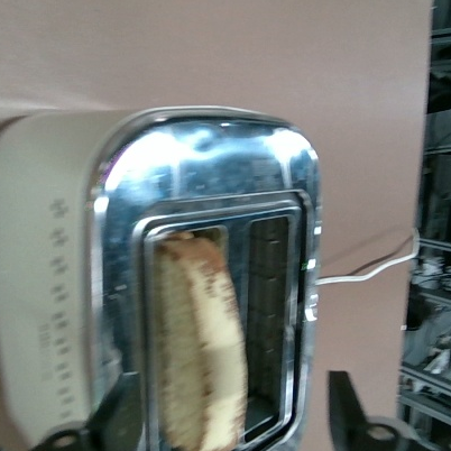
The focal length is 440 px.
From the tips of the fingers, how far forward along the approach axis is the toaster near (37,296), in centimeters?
Roughly 6.3 centimeters
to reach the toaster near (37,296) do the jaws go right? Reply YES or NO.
NO
